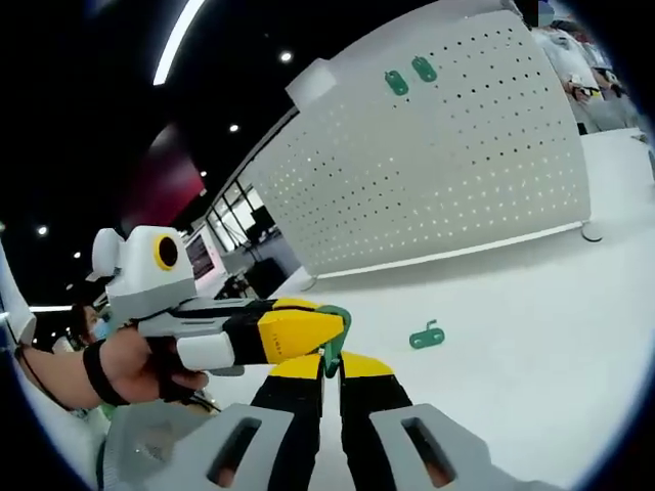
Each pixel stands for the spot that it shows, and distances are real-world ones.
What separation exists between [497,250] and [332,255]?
376 mm

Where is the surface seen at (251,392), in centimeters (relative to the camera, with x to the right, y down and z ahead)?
(-14.1, 24.8, 30.7)

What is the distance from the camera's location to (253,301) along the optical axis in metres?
0.156

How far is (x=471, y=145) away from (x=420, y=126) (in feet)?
0.279

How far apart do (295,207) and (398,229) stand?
254mm

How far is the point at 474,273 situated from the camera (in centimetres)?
28.7

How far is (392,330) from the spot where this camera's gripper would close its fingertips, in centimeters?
19.1

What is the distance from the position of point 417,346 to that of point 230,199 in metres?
5.992

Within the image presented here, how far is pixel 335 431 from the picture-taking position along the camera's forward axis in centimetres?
18.3

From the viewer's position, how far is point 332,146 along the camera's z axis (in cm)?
37.3

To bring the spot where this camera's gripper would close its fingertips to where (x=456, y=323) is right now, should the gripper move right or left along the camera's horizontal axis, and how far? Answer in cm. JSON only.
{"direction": "right", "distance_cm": 15.0}

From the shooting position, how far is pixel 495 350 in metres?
0.164

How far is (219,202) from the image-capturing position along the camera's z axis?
18.204ft

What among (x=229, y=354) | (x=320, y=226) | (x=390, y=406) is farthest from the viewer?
(x=320, y=226)

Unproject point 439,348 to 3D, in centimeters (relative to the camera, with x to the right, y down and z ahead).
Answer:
(13.0, 11.5, 21.8)

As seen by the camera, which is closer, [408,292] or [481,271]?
[481,271]

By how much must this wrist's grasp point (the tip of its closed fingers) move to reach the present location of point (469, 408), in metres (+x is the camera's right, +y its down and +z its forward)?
(0.118, 0.090, 0.002)

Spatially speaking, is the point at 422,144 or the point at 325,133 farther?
the point at 325,133

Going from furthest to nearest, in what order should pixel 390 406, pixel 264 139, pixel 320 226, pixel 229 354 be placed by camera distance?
pixel 264 139 → pixel 320 226 → pixel 229 354 → pixel 390 406

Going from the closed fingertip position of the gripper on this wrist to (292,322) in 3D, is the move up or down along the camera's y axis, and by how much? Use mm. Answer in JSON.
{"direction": "up", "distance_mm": 18}

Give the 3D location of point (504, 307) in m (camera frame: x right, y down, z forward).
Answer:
(0.217, 0.069, 0.201)

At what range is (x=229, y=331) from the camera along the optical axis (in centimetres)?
10.1

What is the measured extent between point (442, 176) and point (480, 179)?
2.54 inches

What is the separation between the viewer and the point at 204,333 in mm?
95

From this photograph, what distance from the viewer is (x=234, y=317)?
0.114 metres

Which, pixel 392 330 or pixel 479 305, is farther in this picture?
pixel 392 330

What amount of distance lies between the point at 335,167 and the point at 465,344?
0.366 meters
